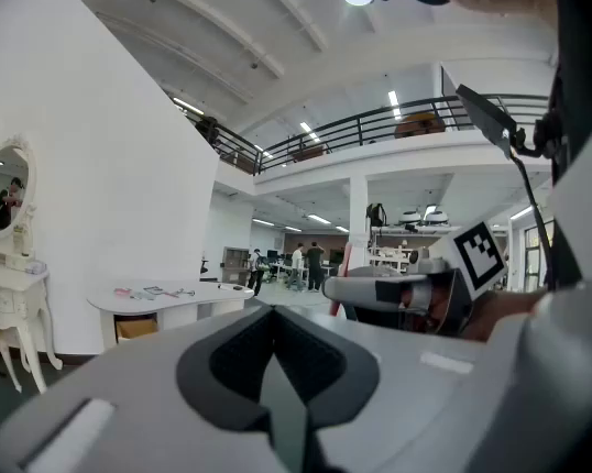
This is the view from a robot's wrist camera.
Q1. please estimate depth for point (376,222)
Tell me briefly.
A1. From the viewpoint of this photo, point (376,222) is 231 centimetres away.

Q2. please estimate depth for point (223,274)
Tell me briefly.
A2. From the viewpoint of this photo, point (223,274) is 419 centimetres away.

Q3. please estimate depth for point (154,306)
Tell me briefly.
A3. From the viewpoint of this photo, point (154,306) is 65 centimetres away.

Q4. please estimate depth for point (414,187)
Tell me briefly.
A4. From the viewpoint of this photo, point (414,187) is 309 centimetres away.

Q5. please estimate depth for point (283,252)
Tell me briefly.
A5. From the viewpoint of this photo, point (283,252) is 589 centimetres away.

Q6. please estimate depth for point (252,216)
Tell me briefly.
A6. From the viewpoint of this photo, point (252,216) is 511 centimetres away.

